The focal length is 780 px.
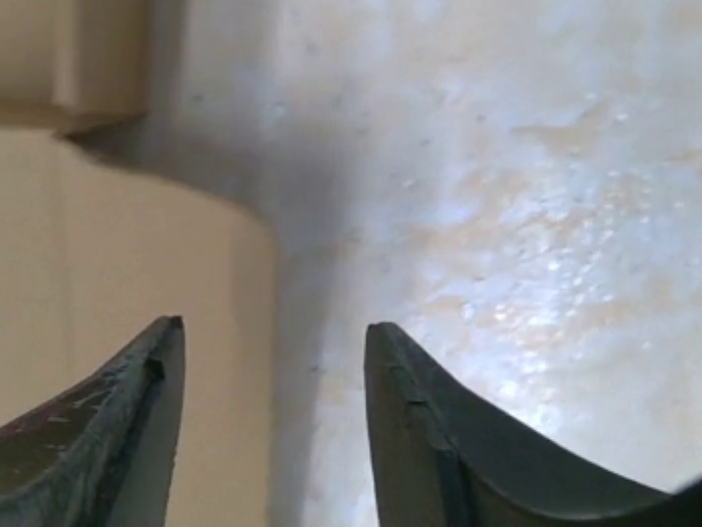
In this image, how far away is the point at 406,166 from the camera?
0.239 meters

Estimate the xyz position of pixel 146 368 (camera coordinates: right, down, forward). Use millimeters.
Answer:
(-30, 15, 113)

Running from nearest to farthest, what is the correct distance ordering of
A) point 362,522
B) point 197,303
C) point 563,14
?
point 197,303
point 563,14
point 362,522

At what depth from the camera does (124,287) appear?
20.3 cm

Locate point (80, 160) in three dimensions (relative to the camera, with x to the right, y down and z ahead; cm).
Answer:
(-6.6, -2.5, 18.5)

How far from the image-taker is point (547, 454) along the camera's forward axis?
87 millimetres

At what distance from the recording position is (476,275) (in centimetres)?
24.4

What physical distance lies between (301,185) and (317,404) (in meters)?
0.070

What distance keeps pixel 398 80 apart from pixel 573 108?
5.2 centimetres

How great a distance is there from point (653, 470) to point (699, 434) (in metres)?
0.018

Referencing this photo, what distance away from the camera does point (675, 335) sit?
246 millimetres

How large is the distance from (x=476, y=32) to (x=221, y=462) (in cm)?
14.6

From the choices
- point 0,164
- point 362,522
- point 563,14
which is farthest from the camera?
point 362,522

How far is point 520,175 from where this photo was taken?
239mm

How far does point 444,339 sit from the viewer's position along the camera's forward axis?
24.8 centimetres

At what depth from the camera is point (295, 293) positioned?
246 mm

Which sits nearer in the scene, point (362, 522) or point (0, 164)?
point (0, 164)

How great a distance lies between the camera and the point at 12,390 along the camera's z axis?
21.4cm

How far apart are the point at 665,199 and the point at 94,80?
0.167 metres

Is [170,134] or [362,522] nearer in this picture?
[170,134]

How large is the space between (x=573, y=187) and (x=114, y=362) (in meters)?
0.165

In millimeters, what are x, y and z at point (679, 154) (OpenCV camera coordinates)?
(96, -32, 237)
